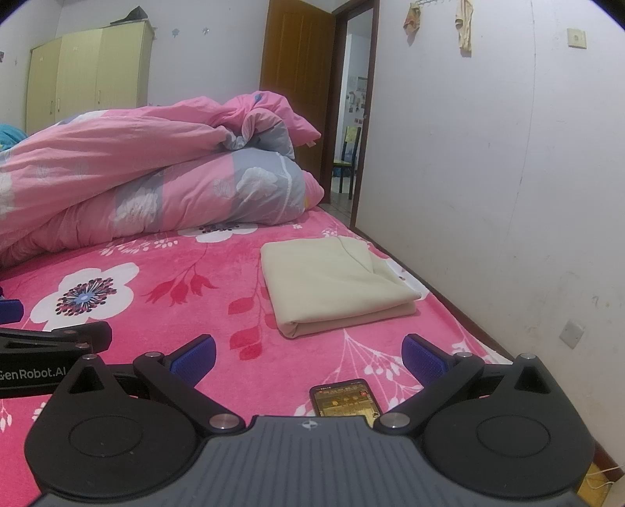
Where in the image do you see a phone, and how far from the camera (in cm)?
(345, 397), 31.9 cm

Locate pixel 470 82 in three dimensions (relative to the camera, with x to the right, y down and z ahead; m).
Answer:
(0.741, -0.855, 0.984)

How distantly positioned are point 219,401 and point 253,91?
101.54 inches

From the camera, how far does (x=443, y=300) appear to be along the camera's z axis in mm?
1387

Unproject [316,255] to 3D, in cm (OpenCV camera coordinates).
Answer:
(1.3, -2.2, 55.2)

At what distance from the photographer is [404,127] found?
150.4cm

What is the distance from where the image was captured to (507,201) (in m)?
0.959

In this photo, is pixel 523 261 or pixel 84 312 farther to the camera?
pixel 523 261

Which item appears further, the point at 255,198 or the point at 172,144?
the point at 255,198

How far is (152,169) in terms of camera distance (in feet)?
2.089

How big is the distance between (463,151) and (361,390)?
124.5cm

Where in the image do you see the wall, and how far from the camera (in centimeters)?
[488, 195], 105.2 centimeters

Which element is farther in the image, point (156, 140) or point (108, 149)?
point (156, 140)

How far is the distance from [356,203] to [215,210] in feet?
5.221

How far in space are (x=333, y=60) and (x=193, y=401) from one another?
2.950 meters

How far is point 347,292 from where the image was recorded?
1.526ft

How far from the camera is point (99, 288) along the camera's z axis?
47.5 centimetres

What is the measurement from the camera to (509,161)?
91.2 cm

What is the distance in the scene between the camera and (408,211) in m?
1.596
